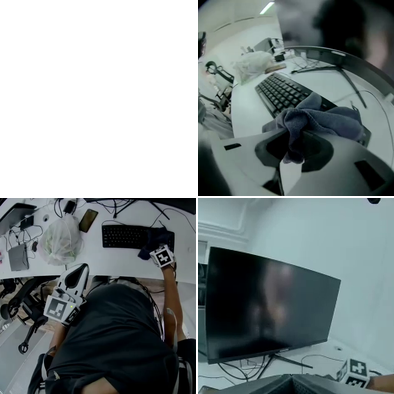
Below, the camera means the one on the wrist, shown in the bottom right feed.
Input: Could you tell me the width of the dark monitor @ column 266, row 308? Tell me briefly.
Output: Just about 36.1 cm.
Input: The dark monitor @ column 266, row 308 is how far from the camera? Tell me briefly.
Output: 44.2 cm.
